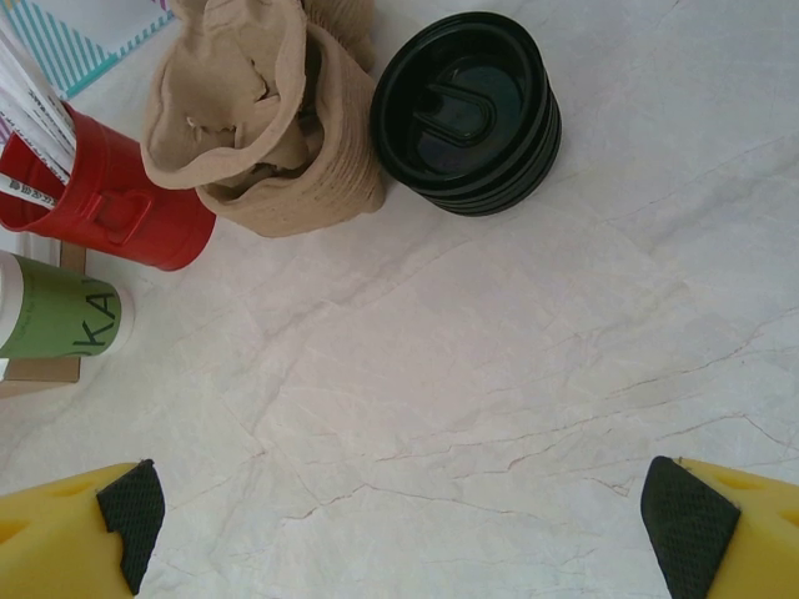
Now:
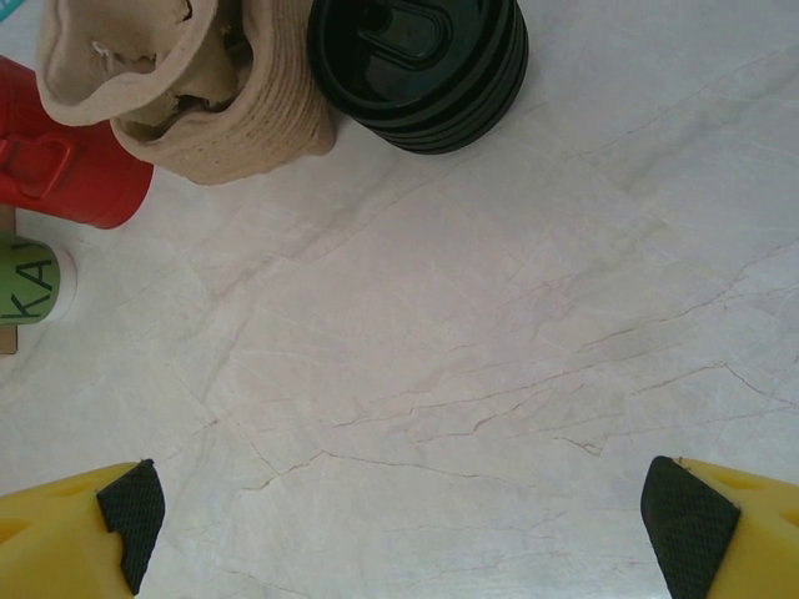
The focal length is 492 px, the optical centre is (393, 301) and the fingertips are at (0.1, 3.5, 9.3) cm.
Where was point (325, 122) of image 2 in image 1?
[378, 186]
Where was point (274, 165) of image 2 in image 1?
[333, 222]
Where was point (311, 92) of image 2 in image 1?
[370, 163]
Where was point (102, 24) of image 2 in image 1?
[195, 102]
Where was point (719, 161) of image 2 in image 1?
[734, 231]
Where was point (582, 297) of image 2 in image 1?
[610, 348]
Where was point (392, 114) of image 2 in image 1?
[444, 185]
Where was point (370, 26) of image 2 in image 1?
[423, 109]
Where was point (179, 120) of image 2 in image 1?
[256, 184]
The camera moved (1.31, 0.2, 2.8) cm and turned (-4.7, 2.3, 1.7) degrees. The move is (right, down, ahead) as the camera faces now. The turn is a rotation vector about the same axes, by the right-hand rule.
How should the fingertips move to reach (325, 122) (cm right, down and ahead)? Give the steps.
Match in image 1: (378, 186)
Lens distortion: small
Corrected for the turn = (378, 186) rotated by (4.7, -2.3, -1.7) degrees = (354, 143)
Disparity in x = 354 - 325 = 29 px
Pixels from centre = 354 - 393 = -39 px
Depth = (focal length * move right - pixels from centre * move ahead) / disparity = (492 * 1.31 - (-39) * 2.8) / 29 = (644.52 - (-109.2)) / 29 = 753.72 / 29 = 26.0 cm
Right of the camera = (x - centre x) * depth / focal length = (325 - 393) * 26.0 / 492 = -3.6 cm
Down from the camera = (y - centre y) * depth / focal length = (122 - 301) * 26.0 / 492 = -9.5 cm
Offset = (right, down, depth) - fingertips = (-3.6, -9.5, 26.0) - (0.1, 3.5, 9.3) = (-3.7, -13.0, 16.7) cm
Is that point where the fingertips would close? no
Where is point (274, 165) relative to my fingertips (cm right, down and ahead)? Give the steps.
Match in image 1: (333, 222)
Lens distortion: small
Corrected for the turn = (333, 222) rotated by (4.7, -2.3, -1.7) degrees = (309, 182)
Disparity in x = 309 - 274 = 35 px
Pixels from centre = 309 - 393 = -84 px
Depth = (focal length * move right - pixels from centre * move ahead) / disparity = (492 * 1.31 - (-84) * 2.8) / 35 = (644.52 - (-235.2)) / 35 = 879.72 / 35 = 25.1 cm
Right of the camera = (x - centre x) * depth / focal length = (274 - 393) * 25.1 / 492 = -6.1 cm
Down from the camera = (y - centre y) * depth / focal length = (165 - 301) * 25.1 / 492 = -6.9 cm
Offset = (right, down, depth) - fingertips = (-6.1, -6.9, 25.1) - (0.1, 3.5, 9.3) = (-6.2, -10.4, 15.8) cm
Is that point where the fingertips would close? no
